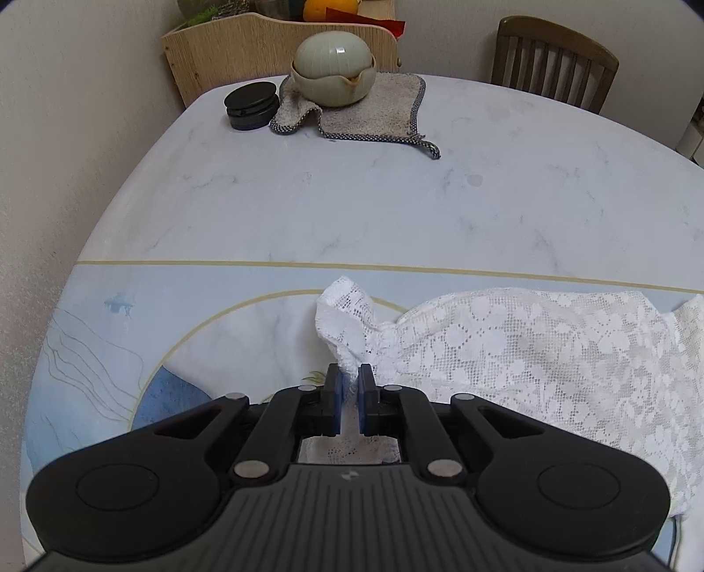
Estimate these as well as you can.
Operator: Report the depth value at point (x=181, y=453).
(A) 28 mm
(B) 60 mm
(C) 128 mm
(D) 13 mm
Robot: (B) 60 mm
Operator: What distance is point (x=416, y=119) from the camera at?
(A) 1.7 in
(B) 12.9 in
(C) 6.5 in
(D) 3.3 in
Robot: (B) 12.9 in
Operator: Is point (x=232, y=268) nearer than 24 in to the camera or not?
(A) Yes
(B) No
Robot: (A) Yes
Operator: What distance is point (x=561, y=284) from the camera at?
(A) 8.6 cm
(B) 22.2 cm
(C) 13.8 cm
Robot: (B) 22.2 cm
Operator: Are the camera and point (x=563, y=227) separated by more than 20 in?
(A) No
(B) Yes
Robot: (A) No
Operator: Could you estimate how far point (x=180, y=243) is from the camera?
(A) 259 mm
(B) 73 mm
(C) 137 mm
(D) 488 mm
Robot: (A) 259 mm
